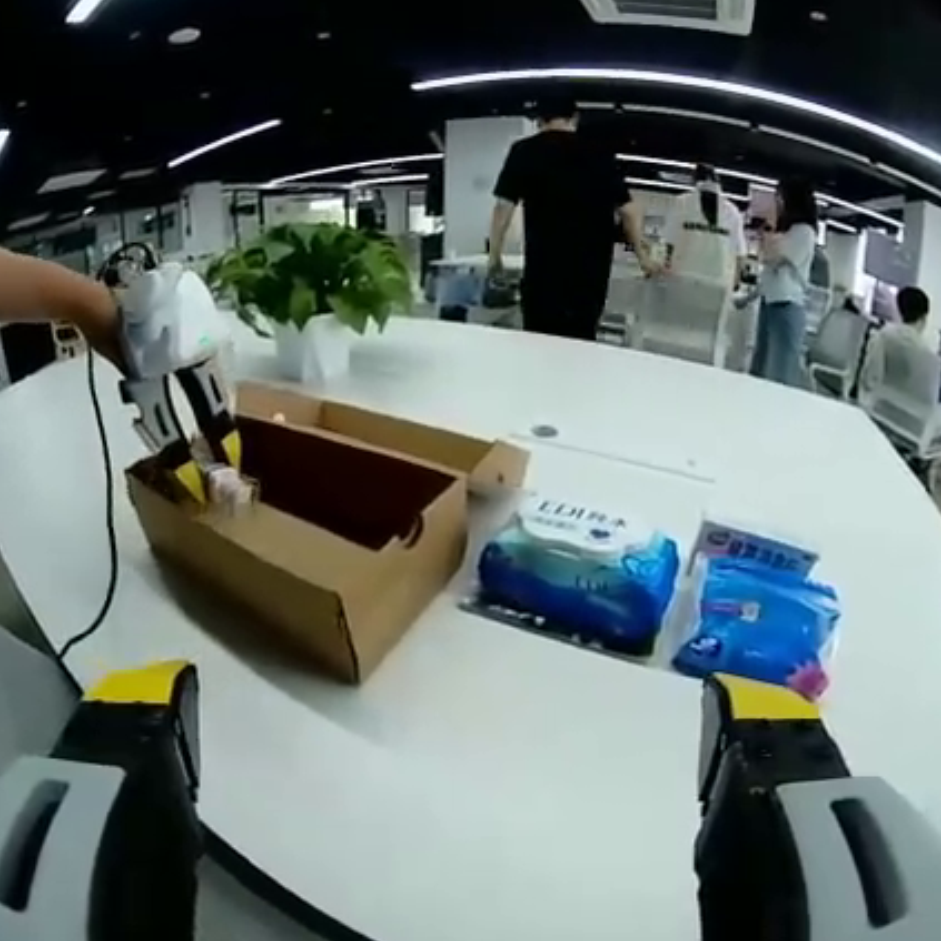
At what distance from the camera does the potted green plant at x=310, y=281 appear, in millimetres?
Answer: 725
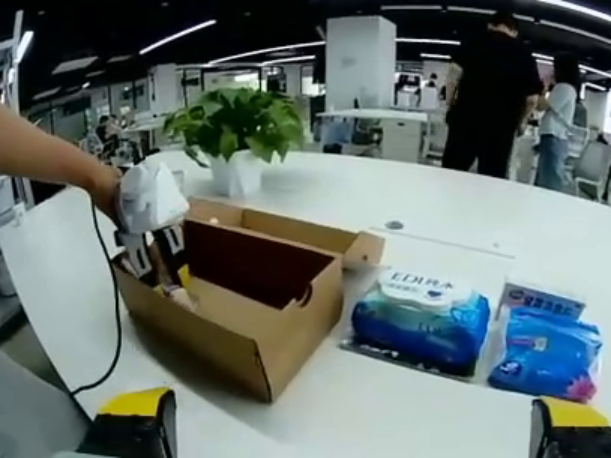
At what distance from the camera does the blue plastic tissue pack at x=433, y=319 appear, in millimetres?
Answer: 316
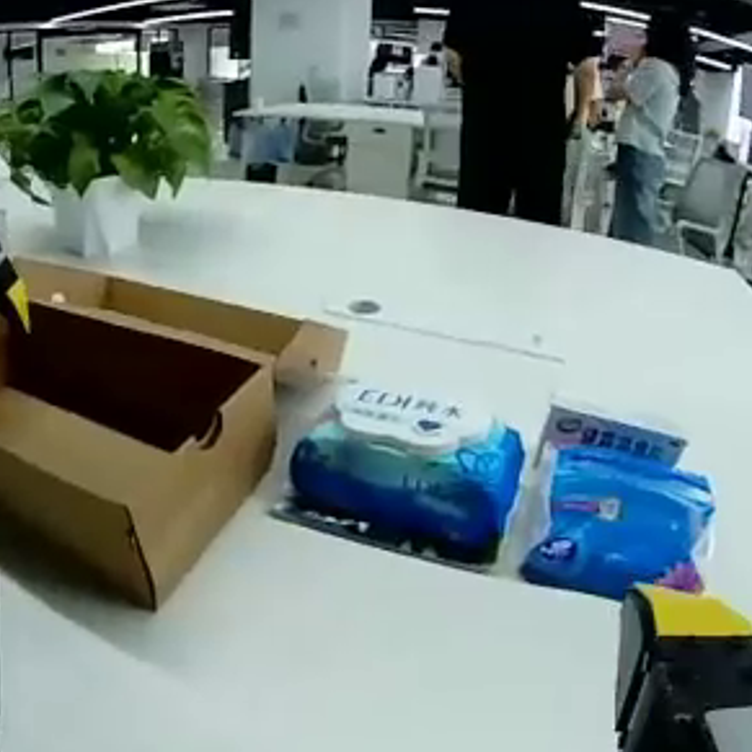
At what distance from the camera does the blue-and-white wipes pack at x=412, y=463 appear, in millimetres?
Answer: 328
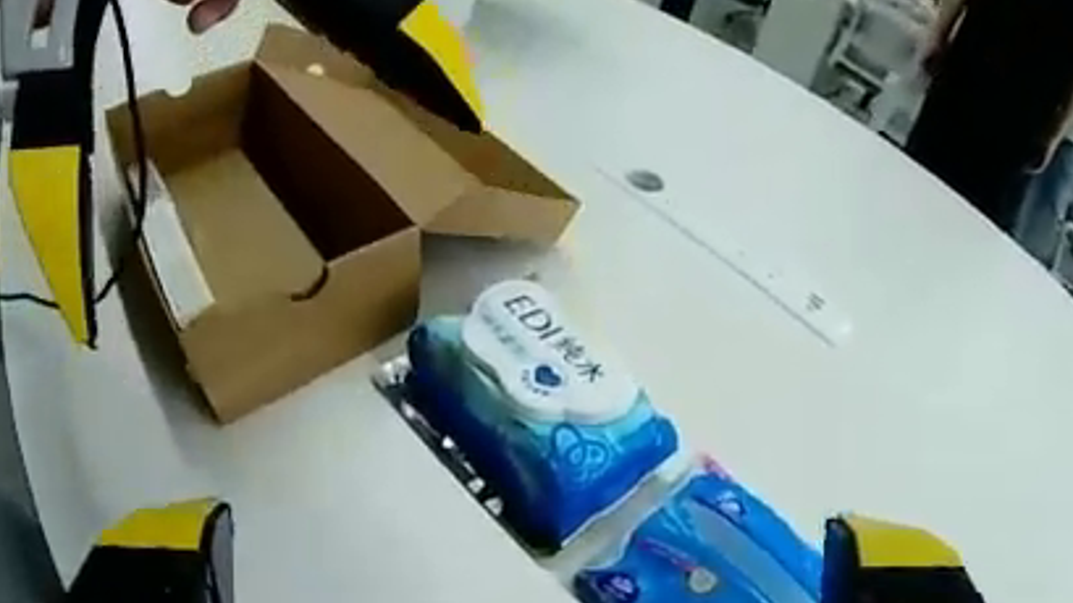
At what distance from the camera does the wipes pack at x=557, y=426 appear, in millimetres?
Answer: 270
